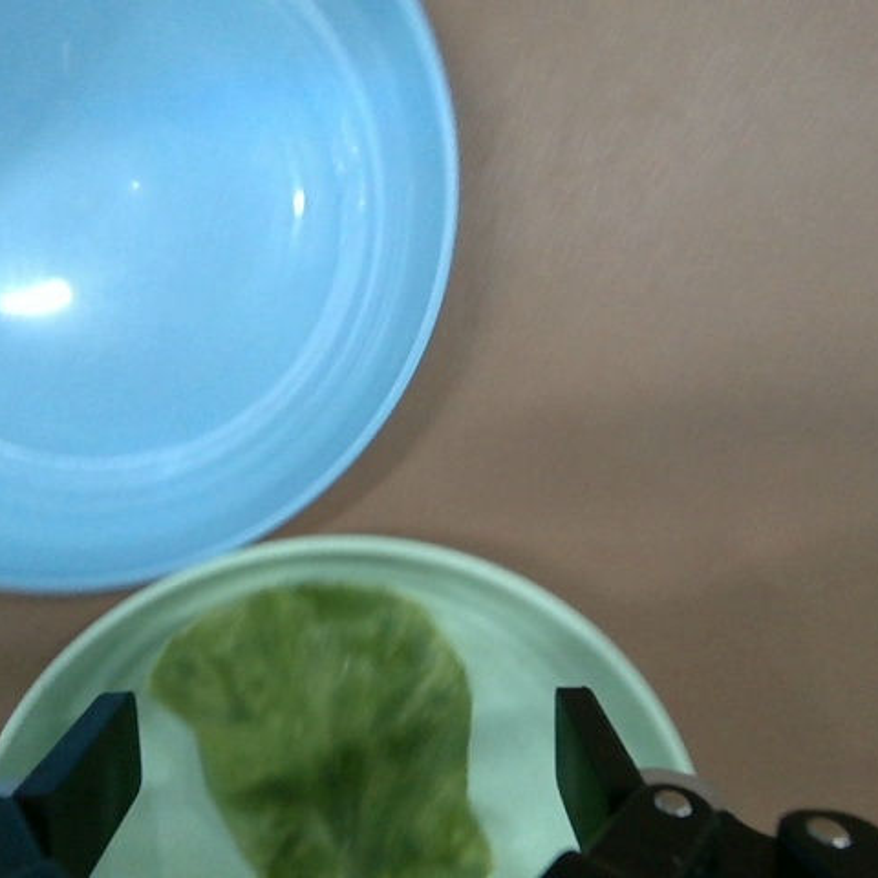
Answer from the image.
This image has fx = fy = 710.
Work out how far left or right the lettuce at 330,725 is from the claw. In the left-right direction, the lettuce at 330,725 is displaced from the claw by 0.3 in left.
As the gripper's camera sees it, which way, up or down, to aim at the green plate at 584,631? Per the wrist feed, pointing the jaws at the green plate at 584,631 needs a move up.
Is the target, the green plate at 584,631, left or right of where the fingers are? To center on the green plate at 584,631, the arm must translate right.
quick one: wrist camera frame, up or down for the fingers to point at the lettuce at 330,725 In image space, the end effector points at the lettuce at 330,725 after moving down.
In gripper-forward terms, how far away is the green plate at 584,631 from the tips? Moving straight along its axis, the tool tip reaches the level of the green plate at 584,631 after 0.5 in.
